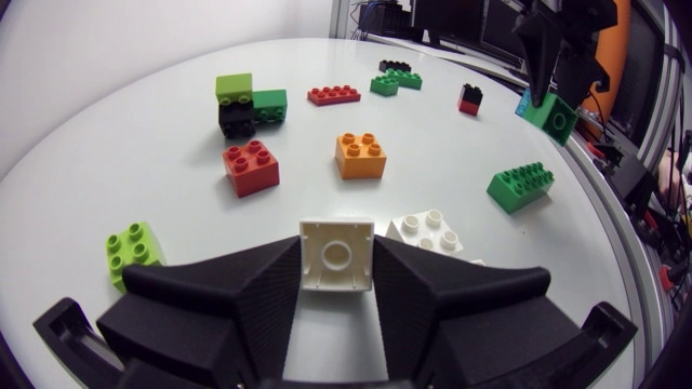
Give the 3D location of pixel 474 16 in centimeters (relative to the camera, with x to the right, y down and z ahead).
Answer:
(92.3, -105.4, 117.4)

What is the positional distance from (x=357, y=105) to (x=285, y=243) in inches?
9.81

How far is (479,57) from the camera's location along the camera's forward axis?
150.1cm

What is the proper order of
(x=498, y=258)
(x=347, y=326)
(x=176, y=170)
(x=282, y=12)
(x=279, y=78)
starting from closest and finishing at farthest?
(x=347, y=326), (x=498, y=258), (x=176, y=170), (x=279, y=78), (x=282, y=12)

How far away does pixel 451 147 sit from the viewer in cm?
23.9

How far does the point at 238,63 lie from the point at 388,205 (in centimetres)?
47.6

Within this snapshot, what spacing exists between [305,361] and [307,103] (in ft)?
0.891

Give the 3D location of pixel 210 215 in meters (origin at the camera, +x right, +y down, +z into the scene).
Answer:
(-0.079, 0.025, 0.141)

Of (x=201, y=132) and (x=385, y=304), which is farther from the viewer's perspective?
(x=201, y=132)

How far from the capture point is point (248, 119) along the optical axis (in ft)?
0.638

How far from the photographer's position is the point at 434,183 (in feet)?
0.617

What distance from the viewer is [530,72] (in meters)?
0.161

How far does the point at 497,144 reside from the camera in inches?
10.46

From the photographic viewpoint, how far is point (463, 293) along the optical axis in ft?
0.119

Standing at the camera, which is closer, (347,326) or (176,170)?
(347,326)

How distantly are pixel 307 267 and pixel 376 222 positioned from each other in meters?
0.065

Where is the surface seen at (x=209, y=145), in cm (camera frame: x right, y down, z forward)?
(-11.5, -2.8, 20.3)

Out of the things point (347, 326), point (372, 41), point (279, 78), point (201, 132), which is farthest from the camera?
point (372, 41)

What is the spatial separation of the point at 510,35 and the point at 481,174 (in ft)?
5.945

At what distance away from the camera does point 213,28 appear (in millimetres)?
591

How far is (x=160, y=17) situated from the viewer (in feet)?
1.317

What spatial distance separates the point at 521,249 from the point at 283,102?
0.783 feet

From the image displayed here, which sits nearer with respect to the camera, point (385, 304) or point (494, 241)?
point (385, 304)
